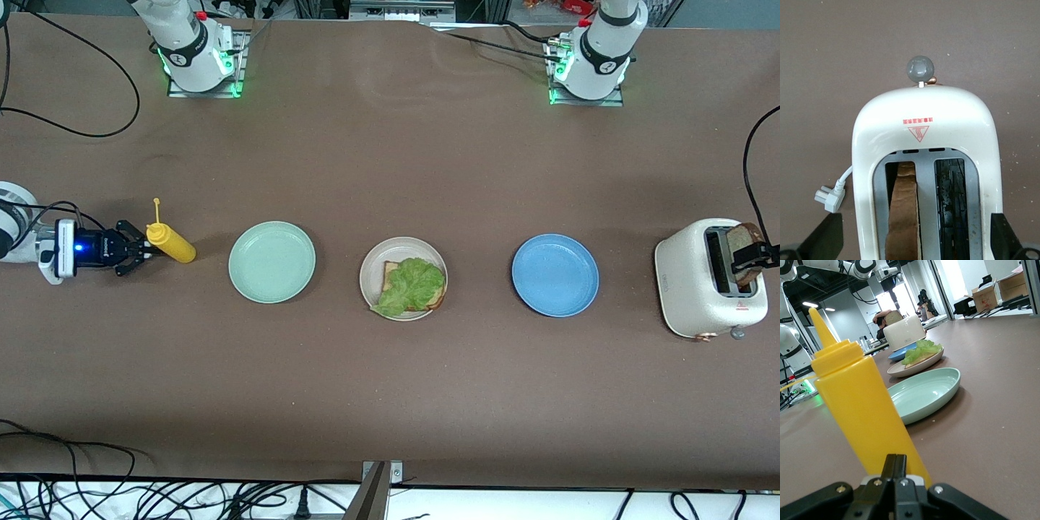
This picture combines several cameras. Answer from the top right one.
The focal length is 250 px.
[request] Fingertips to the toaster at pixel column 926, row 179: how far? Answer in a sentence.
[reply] The gap from the gripper tips to the toaster at pixel column 926, row 179 is around 2.0 inches.
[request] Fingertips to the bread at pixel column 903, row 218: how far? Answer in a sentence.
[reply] The gap from the gripper tips to the bread at pixel column 903, row 218 is around 0.5 inches.
